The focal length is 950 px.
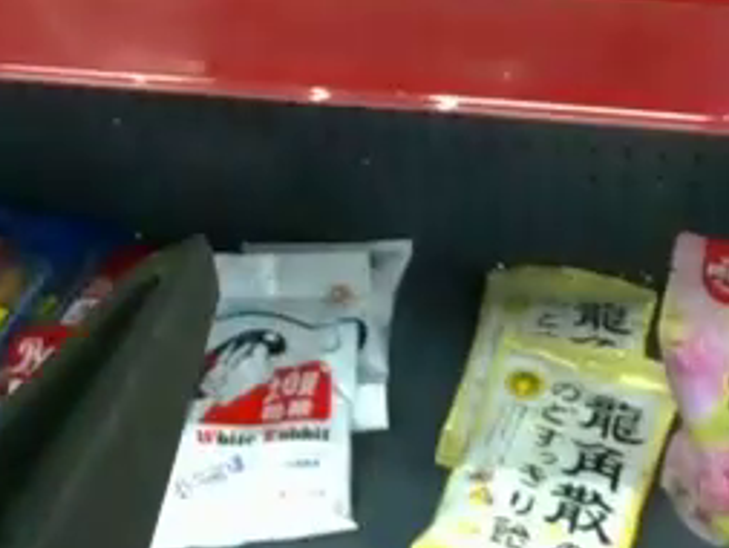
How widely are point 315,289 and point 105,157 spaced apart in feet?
0.740

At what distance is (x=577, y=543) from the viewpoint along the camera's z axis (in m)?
0.568

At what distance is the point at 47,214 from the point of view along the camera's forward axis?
85.7 centimetres

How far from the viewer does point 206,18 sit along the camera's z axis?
0.959 feet

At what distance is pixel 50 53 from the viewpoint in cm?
31.3

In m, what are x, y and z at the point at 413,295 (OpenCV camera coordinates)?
(0.043, 0.019, 0.767)

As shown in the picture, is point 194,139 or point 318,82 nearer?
point 318,82

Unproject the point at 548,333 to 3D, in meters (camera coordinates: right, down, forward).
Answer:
(0.137, 0.044, 0.681)

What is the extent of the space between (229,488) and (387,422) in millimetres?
117

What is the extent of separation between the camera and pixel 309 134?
0.732 metres

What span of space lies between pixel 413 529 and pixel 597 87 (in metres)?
0.412

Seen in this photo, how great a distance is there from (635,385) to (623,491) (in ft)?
0.280

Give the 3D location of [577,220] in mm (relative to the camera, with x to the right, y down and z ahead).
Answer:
(167, -41, 718)

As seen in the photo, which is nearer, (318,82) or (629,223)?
(318,82)

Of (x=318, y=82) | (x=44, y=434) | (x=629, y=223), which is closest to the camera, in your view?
(x=44, y=434)

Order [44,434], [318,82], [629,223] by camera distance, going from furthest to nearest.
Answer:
[629,223] > [318,82] > [44,434]

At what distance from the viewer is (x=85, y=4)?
0.303 meters

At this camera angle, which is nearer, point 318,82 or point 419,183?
point 318,82

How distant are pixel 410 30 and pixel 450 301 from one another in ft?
1.628

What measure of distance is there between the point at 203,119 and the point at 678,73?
54.1 centimetres

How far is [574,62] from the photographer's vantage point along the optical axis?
0.264 m

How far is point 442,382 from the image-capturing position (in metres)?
0.697

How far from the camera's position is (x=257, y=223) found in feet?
2.673
